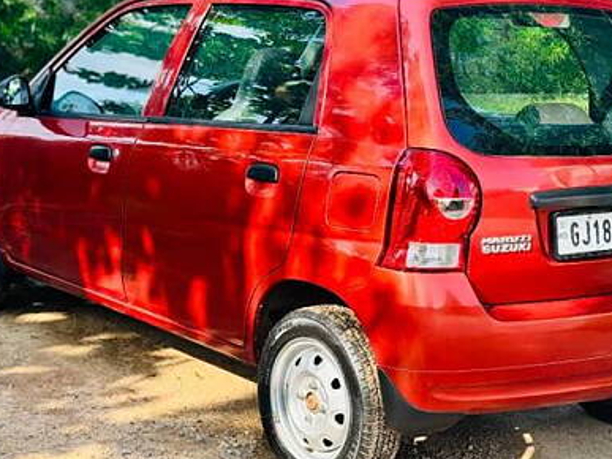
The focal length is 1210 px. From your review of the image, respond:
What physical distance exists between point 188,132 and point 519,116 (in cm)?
131

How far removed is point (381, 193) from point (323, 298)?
1.74 feet

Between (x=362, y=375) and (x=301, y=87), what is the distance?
1.04m

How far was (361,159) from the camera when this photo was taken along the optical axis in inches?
152

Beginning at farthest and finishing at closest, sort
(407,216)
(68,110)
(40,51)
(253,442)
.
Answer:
(40,51) → (68,110) → (253,442) → (407,216)

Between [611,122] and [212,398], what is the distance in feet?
6.47

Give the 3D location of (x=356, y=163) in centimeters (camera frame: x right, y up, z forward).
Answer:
(16, 21, 386)

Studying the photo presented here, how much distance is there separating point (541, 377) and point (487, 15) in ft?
3.96

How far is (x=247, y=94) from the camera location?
444 centimetres

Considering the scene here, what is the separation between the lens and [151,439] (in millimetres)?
4553

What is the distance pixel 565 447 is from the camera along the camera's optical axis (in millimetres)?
4676

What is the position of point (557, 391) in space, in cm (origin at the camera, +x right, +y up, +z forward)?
(80, -51, 388)

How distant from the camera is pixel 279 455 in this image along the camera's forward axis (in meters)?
4.26

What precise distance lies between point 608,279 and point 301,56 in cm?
130

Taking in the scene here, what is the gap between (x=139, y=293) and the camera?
4909 mm

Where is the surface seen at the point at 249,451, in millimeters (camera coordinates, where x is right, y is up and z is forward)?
(-209, -815, 4471)

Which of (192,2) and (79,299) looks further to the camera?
(79,299)

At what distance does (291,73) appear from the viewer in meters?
4.29

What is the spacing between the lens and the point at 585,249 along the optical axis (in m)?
3.89

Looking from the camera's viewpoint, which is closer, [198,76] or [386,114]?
[386,114]

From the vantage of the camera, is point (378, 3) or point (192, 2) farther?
point (192, 2)

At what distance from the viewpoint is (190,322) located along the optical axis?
4.67 meters

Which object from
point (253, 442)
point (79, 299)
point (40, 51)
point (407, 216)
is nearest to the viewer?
point (407, 216)
